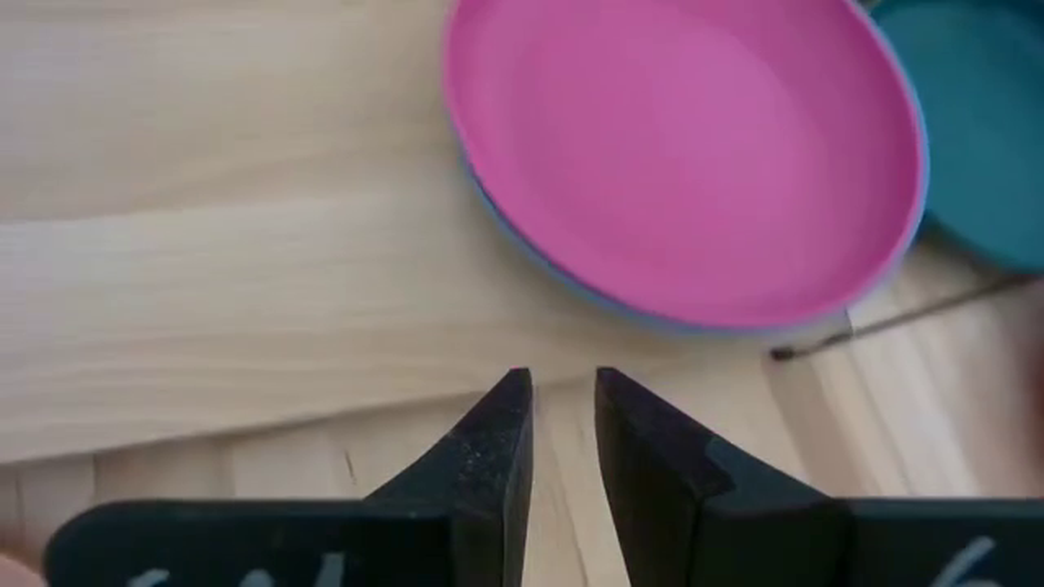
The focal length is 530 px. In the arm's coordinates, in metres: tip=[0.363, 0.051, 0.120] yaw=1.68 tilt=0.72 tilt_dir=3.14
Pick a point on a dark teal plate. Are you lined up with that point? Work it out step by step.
Dark teal plate: pixel (966, 41)
Spot straight below the gripper: (526, 432)
Gap right in the image ≈ 0.287 m
Gap up in the image ≈ 0.248 m
Image right, in the arm's axes = (cos(yaw), sin(yaw)) = (cos(1.68), sin(1.68)) = (-0.109, 0.994)
Image up, in the arm's axes = (-sin(yaw), cos(yaw)) = (-0.994, -0.109)
Move = gap right · image right + gap up · image up = 0.287 · (-0.109, 0.994) + 0.248 · (-0.994, -0.109) = (-0.278, 0.258) m
Goal = tip + move = (0.363, 0.051) + (-0.278, 0.258) = (0.085, 0.309) m
Length of the move = √((-0.278)² + 0.258²) = 0.379 m
Lined up (within 0.02 m)? 0.379 ≥ 0.02, so no
